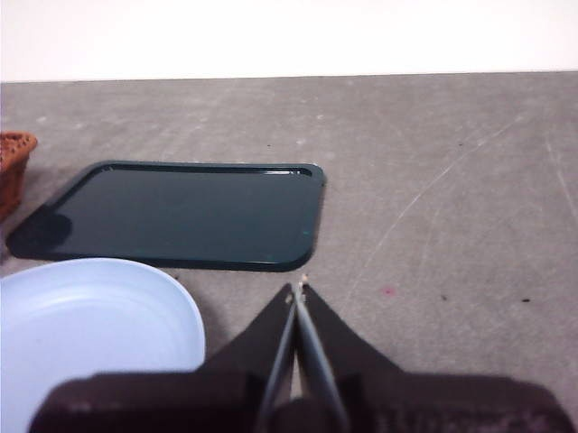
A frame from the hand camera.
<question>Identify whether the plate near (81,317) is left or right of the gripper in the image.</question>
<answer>Left, as far as I can tell.</answer>
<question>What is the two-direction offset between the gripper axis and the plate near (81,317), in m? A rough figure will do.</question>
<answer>Move 0.15 m left and 0.10 m down.</answer>
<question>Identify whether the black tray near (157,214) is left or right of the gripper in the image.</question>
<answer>Left, as far as I can tell.</answer>
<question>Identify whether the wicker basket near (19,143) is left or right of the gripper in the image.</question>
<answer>Left, as far as I can tell.</answer>
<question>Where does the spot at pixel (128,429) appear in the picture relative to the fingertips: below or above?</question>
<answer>The spot at pixel (128,429) appears below the fingertips in the picture.</answer>
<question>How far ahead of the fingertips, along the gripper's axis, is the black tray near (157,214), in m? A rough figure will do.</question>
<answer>0.25 m more.</answer>
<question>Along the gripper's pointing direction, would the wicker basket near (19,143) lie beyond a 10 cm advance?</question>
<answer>yes</answer>
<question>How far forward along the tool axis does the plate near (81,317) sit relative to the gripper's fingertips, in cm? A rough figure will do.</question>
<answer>Around 14 cm forward.</answer>
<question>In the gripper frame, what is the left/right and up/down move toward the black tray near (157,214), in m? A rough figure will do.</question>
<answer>It's 0.13 m left and 0.06 m down.</answer>
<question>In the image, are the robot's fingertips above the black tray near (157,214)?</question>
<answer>No.</answer>
